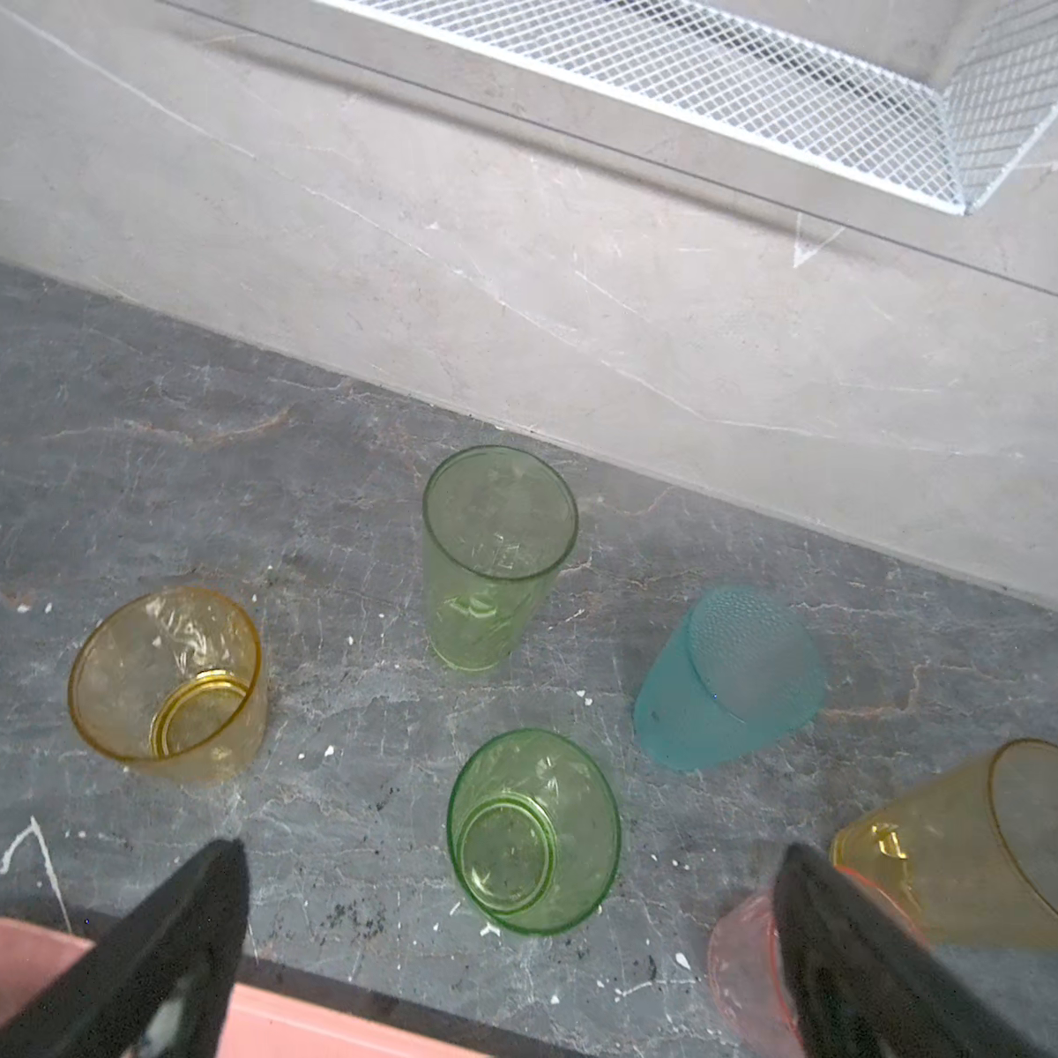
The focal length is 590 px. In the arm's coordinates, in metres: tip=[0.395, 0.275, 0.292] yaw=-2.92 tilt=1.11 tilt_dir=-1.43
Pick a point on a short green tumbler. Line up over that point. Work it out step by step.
Short green tumbler: pixel (534, 817)
Where the gripper would land: (414, 959)
Gap right in the picture ≈ 0.066 m
Gap up in the picture ≈ 0.067 m
Picture right, in the arm's axes = (cos(yaw), sin(yaw)) = (cos(-2.92), sin(-2.92)) = (-0.976, -0.220)
Picture up, in the arm's axes = (-sin(yaw), cos(yaw)) = (0.220, -0.976)
Move = gap right × picture right + gap up × picture up = 0.066 × (-0.976, -0.220) + 0.067 × (0.220, -0.976) = (-0.050, -0.080) m
Goal = tip + move = (0.395, 0.275) + (-0.050, -0.080) = (0.345, 0.195) m
Distance to move = √((-0.050)² + (-0.080)²) = 0.094 m
Already lined up (within 0.02 m)? 0.094 ≥ 0.02, so no
